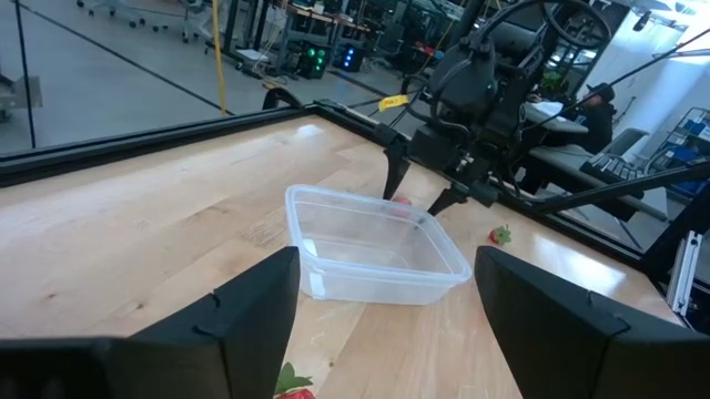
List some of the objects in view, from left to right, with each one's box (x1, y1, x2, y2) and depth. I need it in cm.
1. clear plastic container: [286, 185, 471, 305]; 39.9 cm
2. black computer tower: [297, 42, 329, 79]; 392.0 cm
3. grey office chair: [371, 23, 404, 69]; 424.1 cm
4. red strawberry: [488, 225, 511, 246]; 54.8 cm

